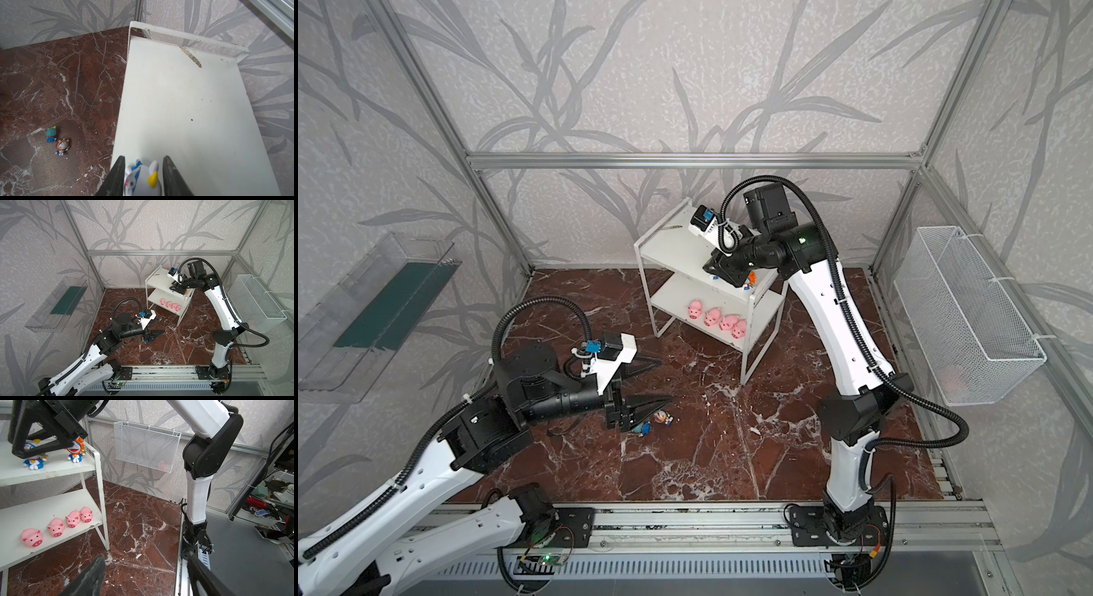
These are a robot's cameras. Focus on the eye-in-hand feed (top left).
Side offset from my fingertips to the teal figurine near (50, 134)? Use mm.

left by 306 millimetres

How far away is the upright white-gold figurine near (142, 179) from the hand's fingertips? Use mm.

13 millimetres

find the forward offset of the teal figurine near (50, 134) from the fingertips along the tool axis
Use mm.

230 millimetres

